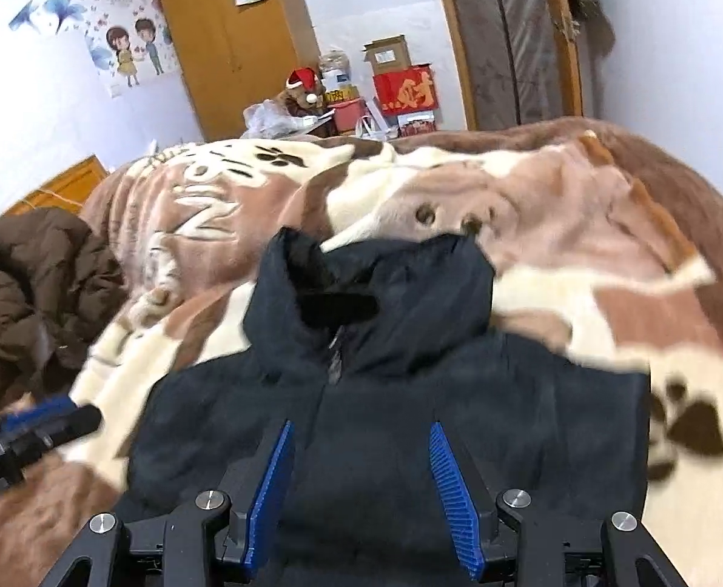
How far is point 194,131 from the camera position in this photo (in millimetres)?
2198

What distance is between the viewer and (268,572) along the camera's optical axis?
227 millimetres

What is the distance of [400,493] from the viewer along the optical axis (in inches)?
8.85

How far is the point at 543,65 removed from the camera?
2.276 metres

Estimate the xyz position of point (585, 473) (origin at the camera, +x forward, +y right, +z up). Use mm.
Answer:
(214, 167, -128)

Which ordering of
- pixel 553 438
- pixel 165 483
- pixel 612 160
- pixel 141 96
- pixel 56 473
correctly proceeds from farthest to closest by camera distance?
pixel 141 96 > pixel 612 160 > pixel 56 473 > pixel 165 483 > pixel 553 438

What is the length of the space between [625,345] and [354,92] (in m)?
2.540

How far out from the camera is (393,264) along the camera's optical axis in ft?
1.544

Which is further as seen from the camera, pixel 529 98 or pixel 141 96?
pixel 529 98

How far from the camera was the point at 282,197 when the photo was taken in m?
0.677

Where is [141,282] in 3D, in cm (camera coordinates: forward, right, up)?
(74.5, -50.2, 3.7)

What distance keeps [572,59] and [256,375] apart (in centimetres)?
212.2

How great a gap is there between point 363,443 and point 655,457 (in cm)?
26.2

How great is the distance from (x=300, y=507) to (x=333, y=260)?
34.7 cm

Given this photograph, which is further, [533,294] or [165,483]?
[533,294]

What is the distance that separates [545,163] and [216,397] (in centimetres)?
60.7

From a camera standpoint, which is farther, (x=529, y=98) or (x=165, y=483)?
(x=529, y=98)

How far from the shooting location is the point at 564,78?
2.105 metres

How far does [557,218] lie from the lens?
0.517 m

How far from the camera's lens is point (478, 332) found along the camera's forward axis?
344 millimetres

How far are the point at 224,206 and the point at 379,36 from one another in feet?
7.492

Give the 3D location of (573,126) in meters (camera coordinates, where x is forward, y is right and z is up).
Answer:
(0.854, 0.592, 0.491)

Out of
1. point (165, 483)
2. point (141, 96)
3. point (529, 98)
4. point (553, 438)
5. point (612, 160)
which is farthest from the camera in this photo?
point (529, 98)
